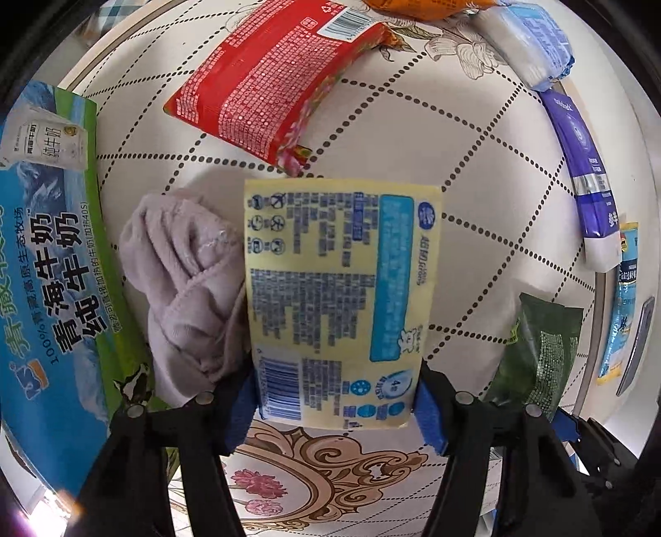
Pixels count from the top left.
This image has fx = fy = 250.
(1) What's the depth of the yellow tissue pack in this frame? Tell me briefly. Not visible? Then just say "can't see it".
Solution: About 79 mm from the camera.
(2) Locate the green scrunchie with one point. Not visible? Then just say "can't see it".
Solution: can't see it
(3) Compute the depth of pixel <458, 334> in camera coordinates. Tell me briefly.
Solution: Somewhere near 104 mm.
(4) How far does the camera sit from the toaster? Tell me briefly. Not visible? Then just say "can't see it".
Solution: can't see it
